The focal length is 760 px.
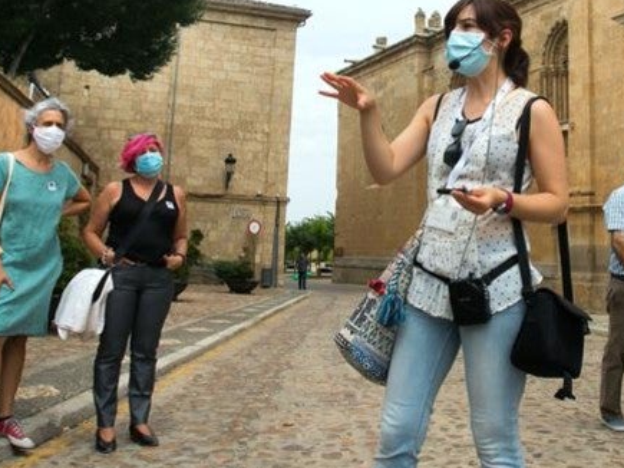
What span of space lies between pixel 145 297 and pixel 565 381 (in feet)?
9.68

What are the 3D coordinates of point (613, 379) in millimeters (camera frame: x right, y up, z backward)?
(2115, -1016, -5120)

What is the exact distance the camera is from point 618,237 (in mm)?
5035

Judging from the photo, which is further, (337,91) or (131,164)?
(131,164)

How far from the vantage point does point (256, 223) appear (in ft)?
91.2

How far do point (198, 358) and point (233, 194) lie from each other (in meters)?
19.5

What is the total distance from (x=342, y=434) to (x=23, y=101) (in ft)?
42.3

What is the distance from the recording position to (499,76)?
98.3 inches

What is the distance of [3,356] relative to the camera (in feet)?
15.0

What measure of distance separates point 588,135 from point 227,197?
49.9 ft

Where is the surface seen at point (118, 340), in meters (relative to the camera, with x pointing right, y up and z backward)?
(-1.07, -0.61, -4.81)

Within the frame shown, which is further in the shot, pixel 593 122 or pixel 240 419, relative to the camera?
pixel 593 122

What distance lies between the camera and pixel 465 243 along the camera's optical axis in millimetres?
2321

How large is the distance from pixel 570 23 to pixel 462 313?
16.2m

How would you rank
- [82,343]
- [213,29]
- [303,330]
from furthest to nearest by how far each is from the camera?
[213,29]
[303,330]
[82,343]

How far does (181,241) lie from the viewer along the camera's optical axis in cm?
504

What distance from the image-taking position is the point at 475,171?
237 centimetres

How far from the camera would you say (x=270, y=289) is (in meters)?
27.6

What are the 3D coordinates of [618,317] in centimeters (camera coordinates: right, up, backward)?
(219, -60, -518)

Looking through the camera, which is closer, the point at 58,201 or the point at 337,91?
the point at 337,91

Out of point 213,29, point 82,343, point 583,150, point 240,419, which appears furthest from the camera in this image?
point 213,29

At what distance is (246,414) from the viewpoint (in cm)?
577

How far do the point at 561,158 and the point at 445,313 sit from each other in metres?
0.61
